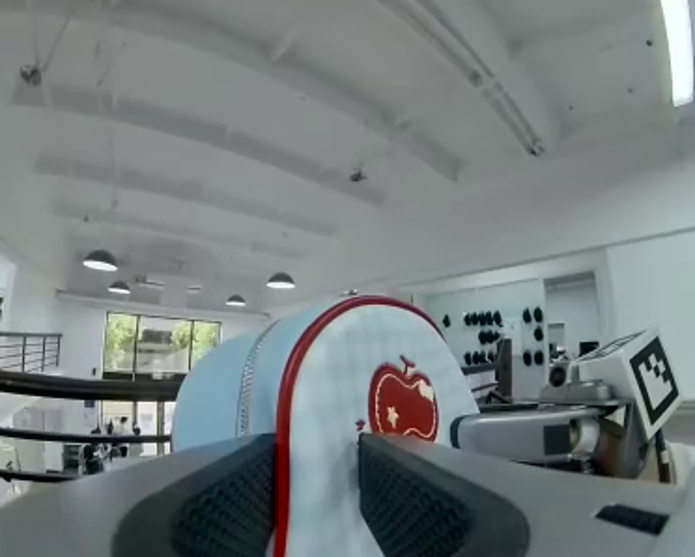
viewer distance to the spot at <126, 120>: 2.72 m.
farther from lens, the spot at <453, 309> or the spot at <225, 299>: The spot at <225, 299>.
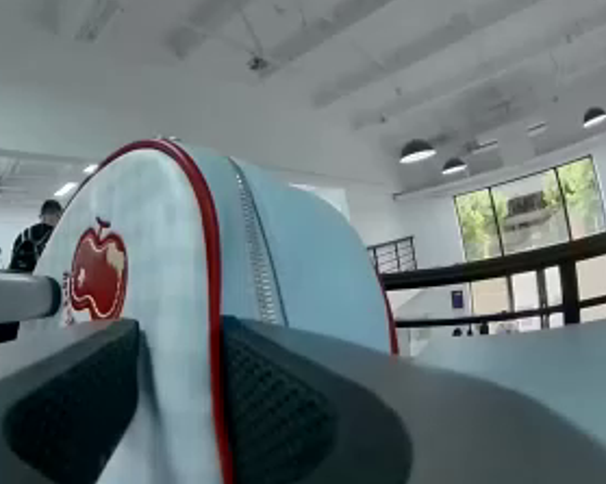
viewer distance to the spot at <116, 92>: 2.81 m.
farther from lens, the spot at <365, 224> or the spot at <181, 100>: The spot at <365, 224>.
